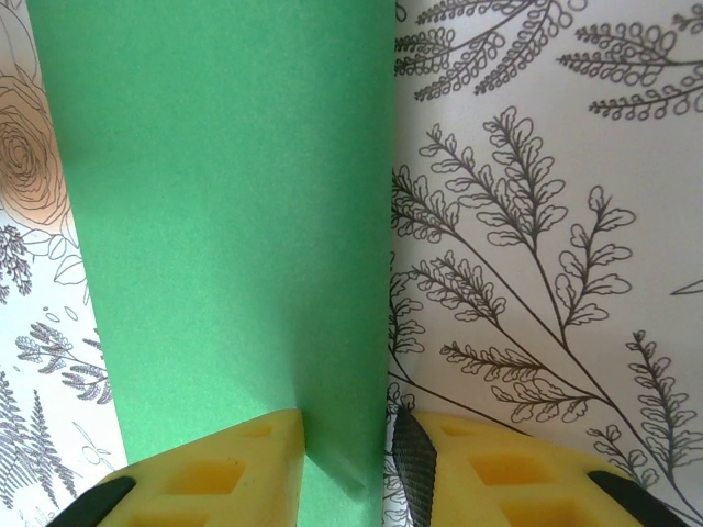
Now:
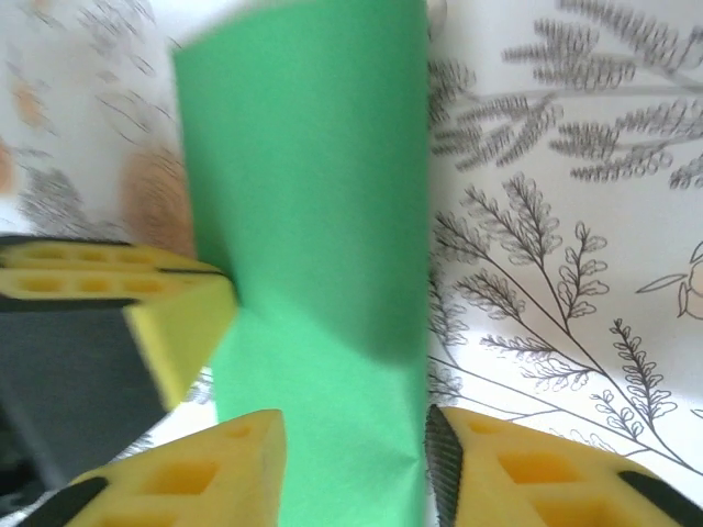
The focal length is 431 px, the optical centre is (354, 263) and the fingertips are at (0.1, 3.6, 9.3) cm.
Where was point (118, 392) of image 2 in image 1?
out of view
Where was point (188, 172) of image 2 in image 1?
[48, 98]
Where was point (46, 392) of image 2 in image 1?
out of view
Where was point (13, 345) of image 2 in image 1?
out of view
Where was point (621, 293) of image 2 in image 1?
[648, 294]
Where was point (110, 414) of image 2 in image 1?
out of view
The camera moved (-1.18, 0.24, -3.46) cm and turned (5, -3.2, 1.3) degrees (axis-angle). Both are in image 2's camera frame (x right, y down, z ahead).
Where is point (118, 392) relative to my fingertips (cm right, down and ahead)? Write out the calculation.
In image 1: out of view, so can't triangulate
Depth by eye ≈ 11.1 cm
Right of the camera = (x − centre x) × depth / focal length = (118 − 354) × 11.1 / 431 = -6.1 cm
Down from the camera = (y − centre y) × depth / focal length = (392 − 263) × 11.1 / 431 = 3.3 cm
Offset = (right, down, depth) − fingertips = (-6.1, 3.3, 11.1) − (0.1, 3.6, 9.3) = (-6.2, -0.3, 1.8) cm
Between the fingers? no
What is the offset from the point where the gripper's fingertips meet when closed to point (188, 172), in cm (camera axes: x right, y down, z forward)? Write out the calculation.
In image 1: (48, 98)
Lens distortion: small
With the camera's turn undone = (48, 98) rotated by (-5, 3.2, -1.3) degrees = (88, 151)
Shift in x = 88 − 188 = -100 px
Pixels from centre = 88 − 354 = -266 px
Depth = (focal length × move right − pixels from centre × move ahead) / shift = (431 × (-1.18) − (-266) × (-3.46)) / (-100) = (-508.58 − 920.36) / (-100) = -1428.94 / (-100) = 14.3 cm
Right of the camera = (x − centre x) × depth / focal length = (188 − 354) × 14.3 / 431 = -5.5 cm
Down from the camera = (y − centre y) × depth / focal length = (172 − 263) × 14.3 / 431 = -3.0 cm
Offset = (right, down, depth) − fingertips = (-5.5, -3.0, 14.3) − (0.1, 3.6, 9.3) = (-5.6, -6.6, 5.0) cm
Between the fingers? no
